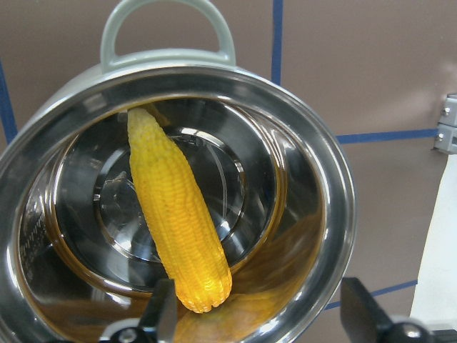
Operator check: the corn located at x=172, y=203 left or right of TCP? left
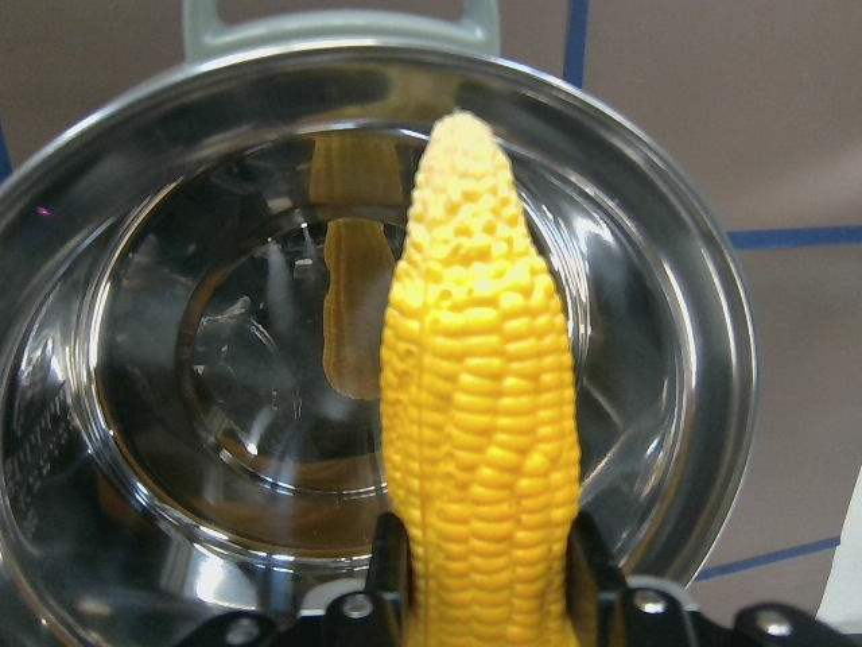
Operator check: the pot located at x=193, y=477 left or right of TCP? left
